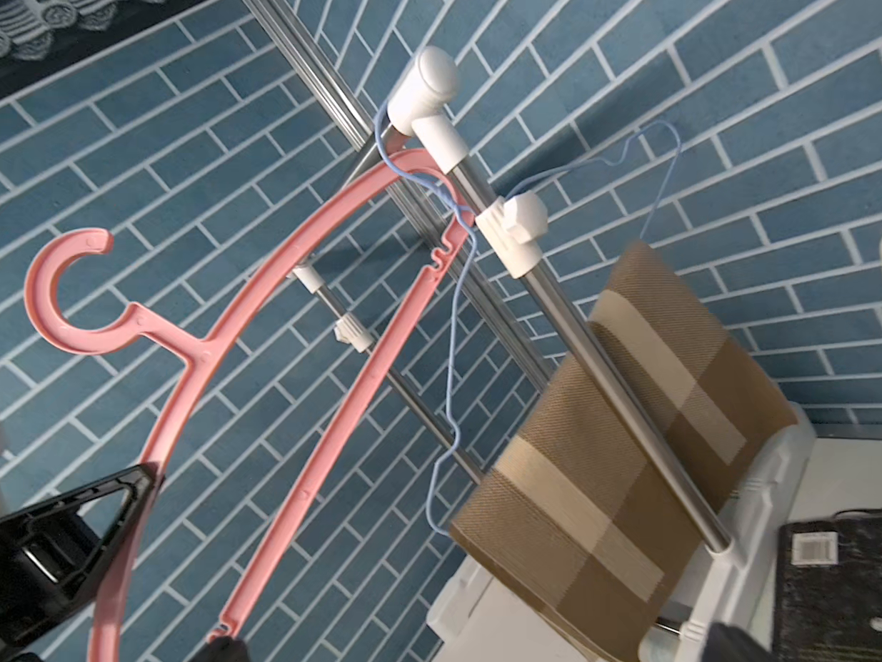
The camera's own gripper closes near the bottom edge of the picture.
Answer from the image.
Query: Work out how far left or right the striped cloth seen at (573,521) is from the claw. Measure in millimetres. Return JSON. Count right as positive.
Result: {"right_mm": 83}
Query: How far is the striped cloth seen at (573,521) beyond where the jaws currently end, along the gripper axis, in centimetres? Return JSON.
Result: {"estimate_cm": 22.7}
